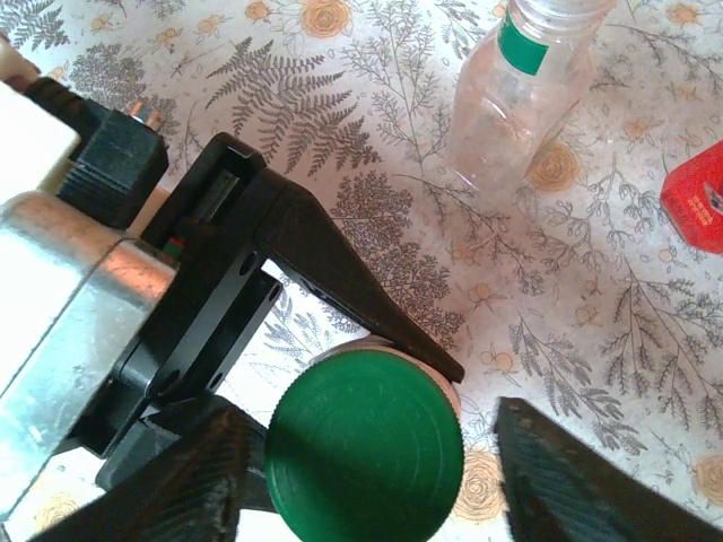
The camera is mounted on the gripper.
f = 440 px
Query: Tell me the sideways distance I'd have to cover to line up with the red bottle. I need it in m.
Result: right by 0.198 m
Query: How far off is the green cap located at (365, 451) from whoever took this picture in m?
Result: 0.087 m
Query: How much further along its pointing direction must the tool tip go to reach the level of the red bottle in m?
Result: 0.188 m
